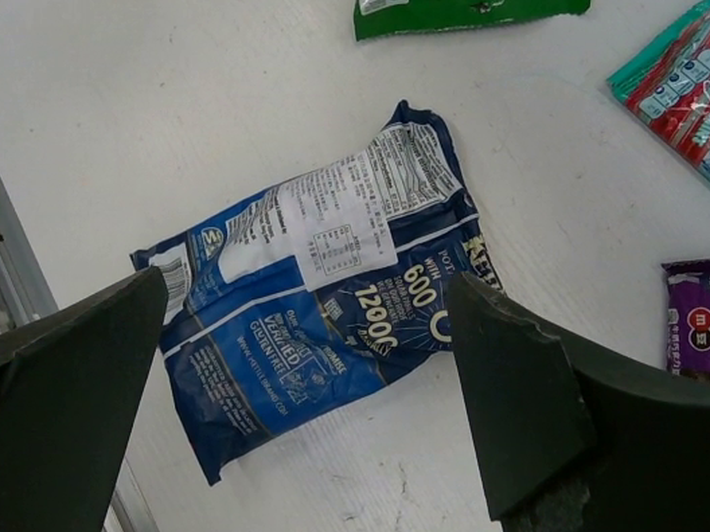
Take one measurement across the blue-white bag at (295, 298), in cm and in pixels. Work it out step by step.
Actual size ≈ 18.2 cm
Edge pixels: (168, 371), (471, 200)
Size in the image = √((471 - 168)² + (371 - 200)²) = 348 px
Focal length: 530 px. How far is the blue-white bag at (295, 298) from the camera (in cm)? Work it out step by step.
Depth = focal length · actual size / size in the image = 530 · 18.2 / 348 = 27.7 cm
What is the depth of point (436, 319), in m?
0.259
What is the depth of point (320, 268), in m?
0.269
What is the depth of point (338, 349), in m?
0.277
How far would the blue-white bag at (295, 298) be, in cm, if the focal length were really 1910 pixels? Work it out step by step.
Depth = focal length · actual size / size in the image = 1910 · 18.2 / 348 = 99.9 cm
